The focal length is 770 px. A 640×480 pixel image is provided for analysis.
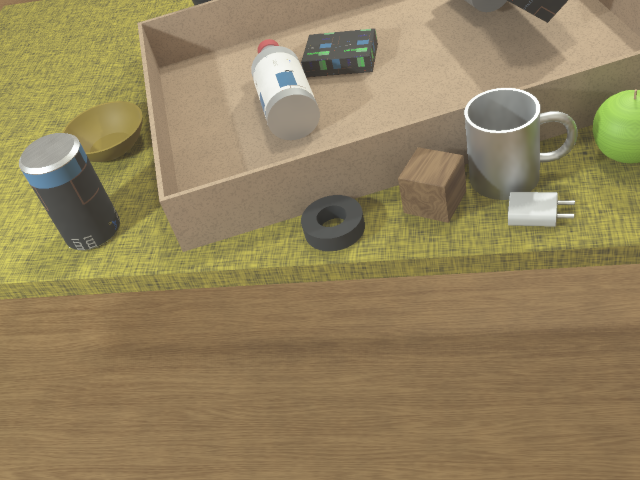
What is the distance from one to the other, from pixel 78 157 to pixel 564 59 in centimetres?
58.1

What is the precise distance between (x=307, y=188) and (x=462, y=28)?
37.4 centimetres

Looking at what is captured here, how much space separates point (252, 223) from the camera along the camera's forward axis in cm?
83.3

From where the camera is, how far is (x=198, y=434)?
163.5cm

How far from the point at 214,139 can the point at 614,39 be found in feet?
1.669

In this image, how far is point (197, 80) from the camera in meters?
1.073

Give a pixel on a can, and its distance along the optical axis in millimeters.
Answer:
[70,190], 808 millimeters

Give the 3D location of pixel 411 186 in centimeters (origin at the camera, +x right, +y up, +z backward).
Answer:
(9.2, 5.4, -77.6)

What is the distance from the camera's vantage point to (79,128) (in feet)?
3.307

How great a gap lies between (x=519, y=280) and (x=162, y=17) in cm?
103.9

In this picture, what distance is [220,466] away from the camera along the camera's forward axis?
5.152 feet

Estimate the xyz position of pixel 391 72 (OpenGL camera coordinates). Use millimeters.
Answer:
(92, 216, -993)

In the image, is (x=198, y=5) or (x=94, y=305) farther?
(x=94, y=305)

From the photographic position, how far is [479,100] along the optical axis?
78.5 cm

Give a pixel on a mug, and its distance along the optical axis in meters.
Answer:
(512, 149), 0.749 meters

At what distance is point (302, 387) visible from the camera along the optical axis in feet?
5.466

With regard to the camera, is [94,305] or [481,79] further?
[94,305]

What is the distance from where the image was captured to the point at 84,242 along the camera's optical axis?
856 millimetres
